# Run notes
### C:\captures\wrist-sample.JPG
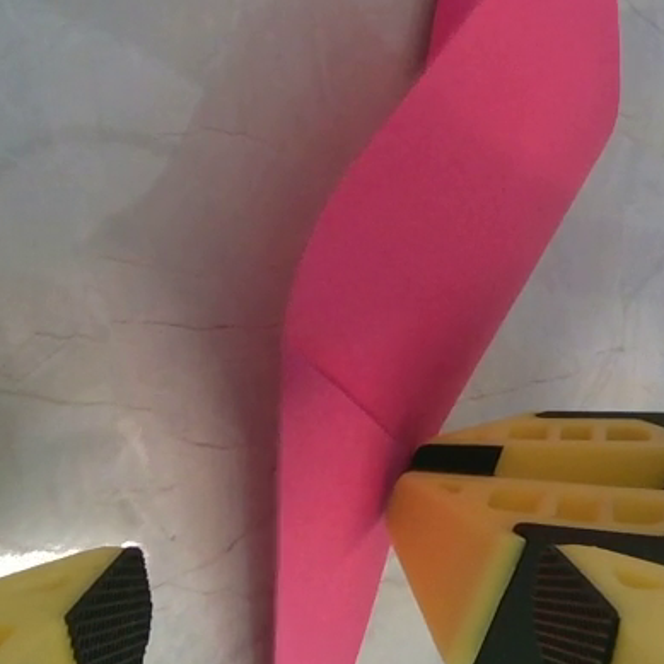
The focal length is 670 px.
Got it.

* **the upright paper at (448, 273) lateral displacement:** right 2.5 cm
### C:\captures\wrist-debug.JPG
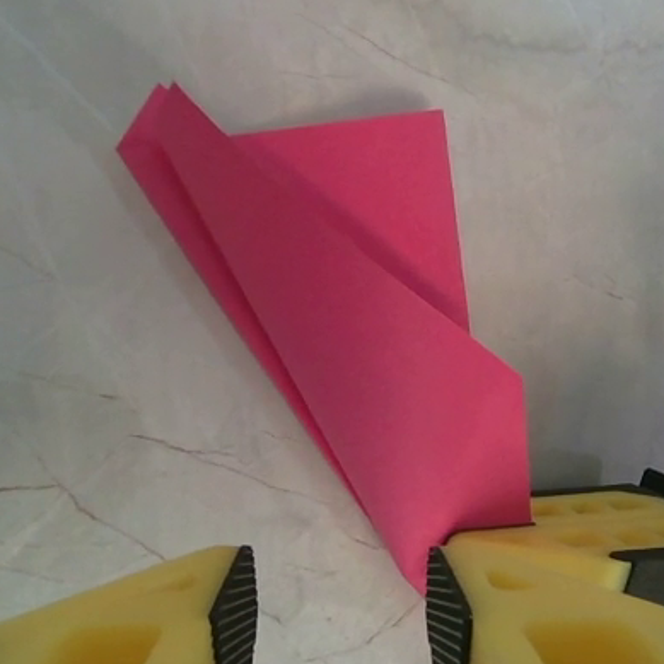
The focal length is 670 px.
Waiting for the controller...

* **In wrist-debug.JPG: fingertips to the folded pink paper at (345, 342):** right 0.2 cm, up 0.8 cm, forward 5.7 cm
